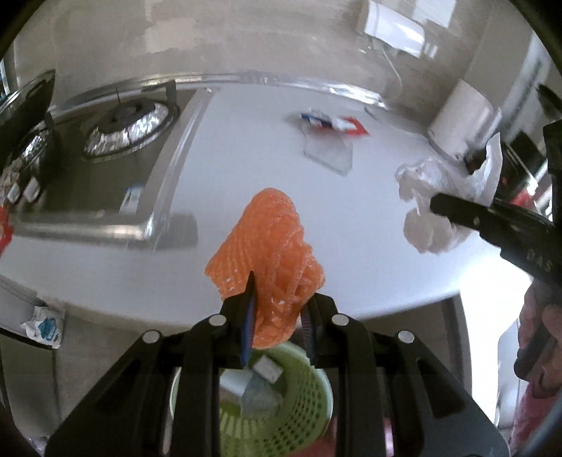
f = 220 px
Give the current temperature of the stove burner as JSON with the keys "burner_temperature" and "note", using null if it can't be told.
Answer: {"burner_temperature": null, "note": "The photo can't show how hot the burner is."}
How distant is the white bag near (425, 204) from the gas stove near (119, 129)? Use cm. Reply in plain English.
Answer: The distance of the gas stove near (119, 129) from the white bag near (425, 204) is about 43.8 cm.
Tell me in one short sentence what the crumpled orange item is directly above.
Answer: The crumpled orange item is above a green bin.
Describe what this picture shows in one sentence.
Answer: A black gripper holds a crumpled orange item over a green bin in front of a white counter with a stove on the left, while another black gripper on the right holds a crumpled, whitish plastic item.
